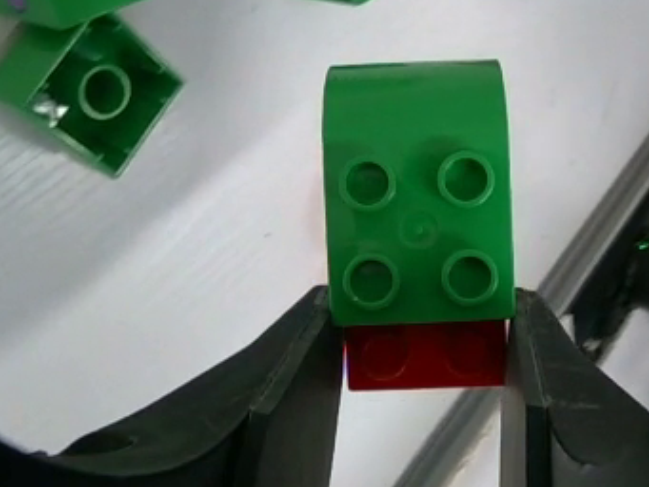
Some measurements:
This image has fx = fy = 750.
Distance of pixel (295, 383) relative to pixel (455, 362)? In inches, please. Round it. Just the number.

2

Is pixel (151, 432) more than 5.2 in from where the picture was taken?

No

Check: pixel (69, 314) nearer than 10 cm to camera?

No

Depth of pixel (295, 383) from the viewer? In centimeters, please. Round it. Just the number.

10

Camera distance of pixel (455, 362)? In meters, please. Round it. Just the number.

0.14

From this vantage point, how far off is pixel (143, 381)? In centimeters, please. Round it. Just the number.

25

